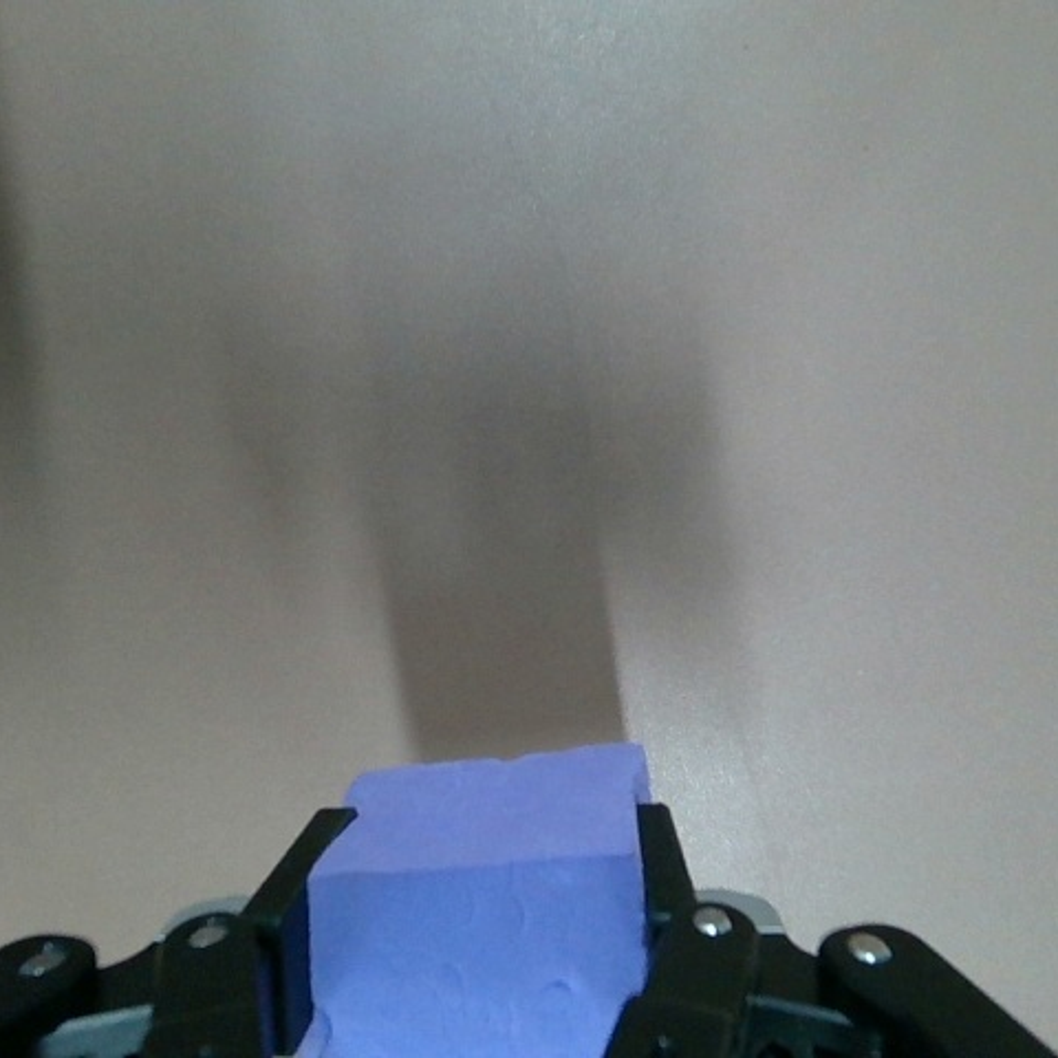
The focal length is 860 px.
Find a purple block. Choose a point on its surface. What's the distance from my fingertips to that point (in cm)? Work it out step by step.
Where the fingertips would meet: at (491, 843), depth ~ 16.4 cm
Purple block: at (481, 891), depth ~ 12.2 cm
Forward = object depth - fingertip depth = 12.2 - 16.4 = -4.2 cm
Right of the fingertips ~ 0.1 cm
Down from the fingertips ~ -0.8 cm
Straight-line distance = sqrt(forward**2 + right**2 + down**2) = sqrt((-4.2)**2 + 0.1**2 + (-0.8)**2) = 4.3 cm
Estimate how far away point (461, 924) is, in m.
0.122
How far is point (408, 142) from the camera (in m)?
0.262
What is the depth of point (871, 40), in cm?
25.4
